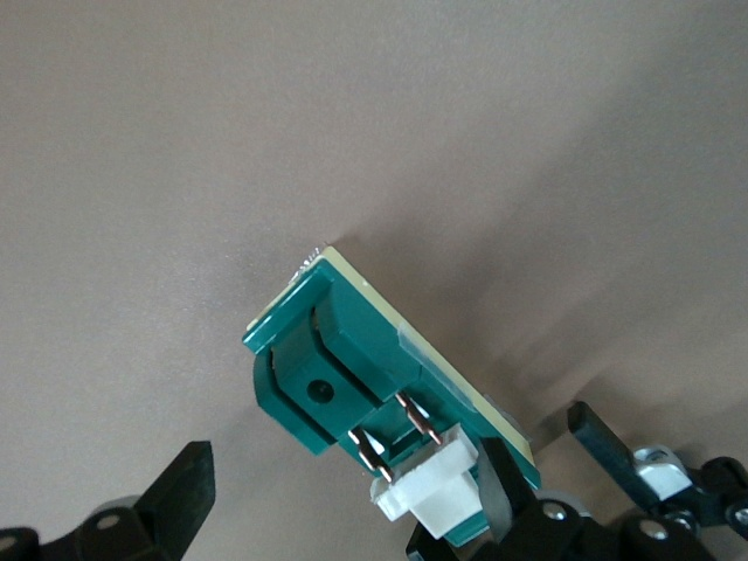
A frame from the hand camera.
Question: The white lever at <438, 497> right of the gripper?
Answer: Yes.

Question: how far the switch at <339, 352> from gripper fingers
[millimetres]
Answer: 47mm.

